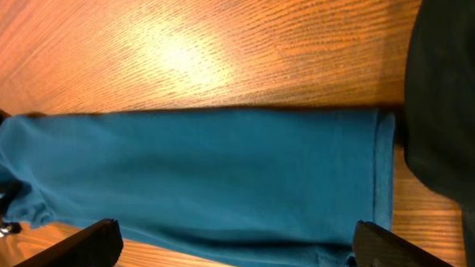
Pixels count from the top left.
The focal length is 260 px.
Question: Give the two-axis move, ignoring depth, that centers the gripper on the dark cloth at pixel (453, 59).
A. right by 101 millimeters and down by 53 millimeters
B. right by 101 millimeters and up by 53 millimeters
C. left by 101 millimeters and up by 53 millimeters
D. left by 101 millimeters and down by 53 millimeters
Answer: B

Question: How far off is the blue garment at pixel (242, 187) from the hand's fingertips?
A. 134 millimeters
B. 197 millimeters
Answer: A

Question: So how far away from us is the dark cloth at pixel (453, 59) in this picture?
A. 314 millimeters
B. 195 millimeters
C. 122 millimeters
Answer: C

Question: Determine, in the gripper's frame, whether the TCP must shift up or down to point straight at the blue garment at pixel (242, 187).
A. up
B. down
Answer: B

